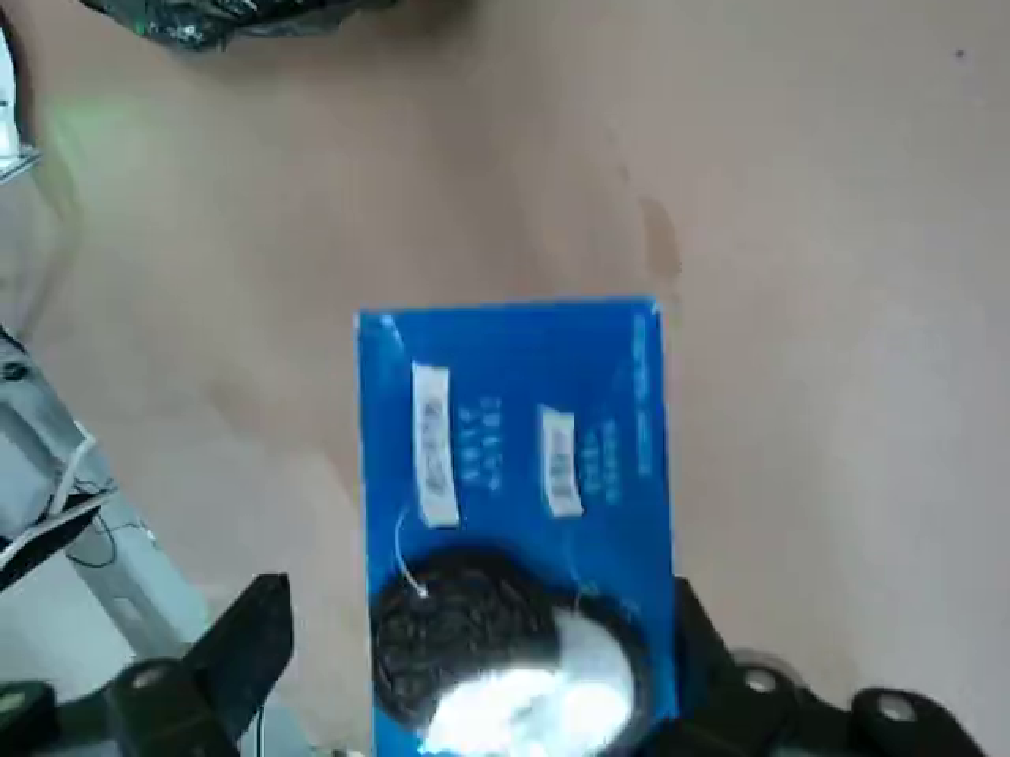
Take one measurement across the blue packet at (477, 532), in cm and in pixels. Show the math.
True span ≈ 6.6 cm
Opposite edges: (366, 537), (669, 524)
Apparent span = √((669 − 366)² + (537 − 524)²) = 303 px
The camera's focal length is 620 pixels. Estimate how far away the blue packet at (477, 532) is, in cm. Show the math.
Distance from the camera = focal length × true span ÷ apparent span = 620 × 6.6 ÷ 303 = 13.5 cm
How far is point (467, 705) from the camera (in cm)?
13.2
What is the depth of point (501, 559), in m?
0.131
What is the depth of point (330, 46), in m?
0.433
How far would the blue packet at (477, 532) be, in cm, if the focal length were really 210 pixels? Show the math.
Distance from the camera = focal length × true span ÷ apparent span = 210 × 6.6 ÷ 303 = 4.6 cm
